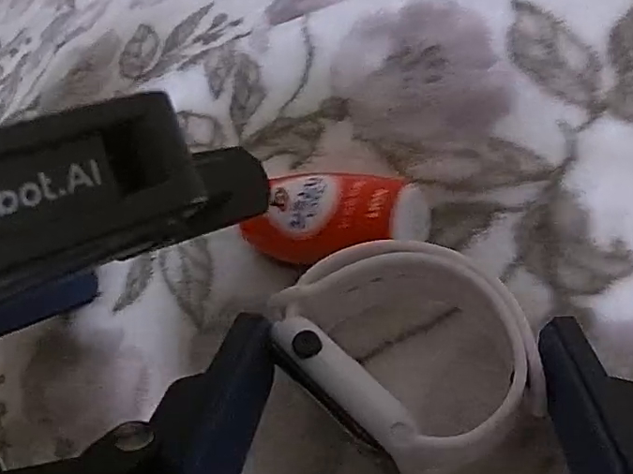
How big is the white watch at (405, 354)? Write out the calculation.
Actual size ≈ 4.5 cm
Edge pixels: (329, 411), (503, 284)
Size in pixels = √((503 - 329)² + (411 - 284)²) = 215 px
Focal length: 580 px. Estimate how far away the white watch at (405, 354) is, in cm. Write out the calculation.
Depth = focal length · actual size / size in pixels = 580 · 4.5 / 215 = 12.1 cm
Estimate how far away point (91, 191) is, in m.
0.070
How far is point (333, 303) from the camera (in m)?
0.132
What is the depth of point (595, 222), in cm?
14.5
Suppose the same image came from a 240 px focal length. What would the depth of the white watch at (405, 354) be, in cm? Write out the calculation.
Depth = focal length · actual size / size in pixels = 240 · 4.5 / 215 = 5.0 cm
